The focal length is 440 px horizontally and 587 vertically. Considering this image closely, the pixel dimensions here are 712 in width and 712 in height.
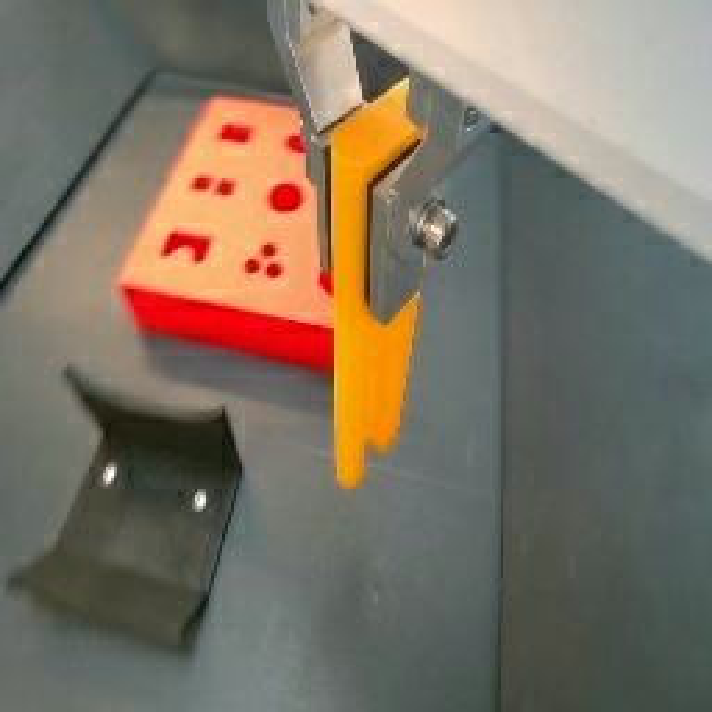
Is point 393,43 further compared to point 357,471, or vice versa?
point 357,471

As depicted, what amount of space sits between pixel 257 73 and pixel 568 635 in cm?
59.5

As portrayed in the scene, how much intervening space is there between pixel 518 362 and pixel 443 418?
78 millimetres

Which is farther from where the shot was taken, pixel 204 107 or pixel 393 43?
pixel 204 107

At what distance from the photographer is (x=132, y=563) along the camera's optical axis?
31.3 centimetres

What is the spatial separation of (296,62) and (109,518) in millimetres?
308

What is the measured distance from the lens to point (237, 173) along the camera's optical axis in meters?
0.443

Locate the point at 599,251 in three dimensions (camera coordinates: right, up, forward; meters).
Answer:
(0.215, 0.067, 0.368)

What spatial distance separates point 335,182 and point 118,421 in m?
0.277

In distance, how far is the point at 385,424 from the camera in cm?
21.4

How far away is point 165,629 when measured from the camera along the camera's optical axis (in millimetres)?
267

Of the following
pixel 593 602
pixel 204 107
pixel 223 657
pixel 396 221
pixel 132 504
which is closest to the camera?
pixel 396 221

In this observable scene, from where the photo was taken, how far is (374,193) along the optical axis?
12.1cm

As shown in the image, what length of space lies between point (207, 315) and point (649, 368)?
0.342 metres

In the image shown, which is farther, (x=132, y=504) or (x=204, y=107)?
(x=204, y=107)

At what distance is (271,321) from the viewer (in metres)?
0.368

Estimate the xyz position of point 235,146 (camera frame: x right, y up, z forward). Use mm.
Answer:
(-121, 170, 465)

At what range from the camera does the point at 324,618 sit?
0.307 meters

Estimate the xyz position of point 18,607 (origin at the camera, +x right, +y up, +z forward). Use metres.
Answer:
(-0.233, -0.134, 0.304)

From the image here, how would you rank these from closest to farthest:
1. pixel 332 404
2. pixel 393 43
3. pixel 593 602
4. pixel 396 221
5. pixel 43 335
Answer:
1. pixel 393 43
2. pixel 396 221
3. pixel 593 602
4. pixel 332 404
5. pixel 43 335

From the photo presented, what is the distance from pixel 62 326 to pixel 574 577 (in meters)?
0.460

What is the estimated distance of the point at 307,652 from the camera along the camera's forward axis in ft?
0.974

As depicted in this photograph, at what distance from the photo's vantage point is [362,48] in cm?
54.9
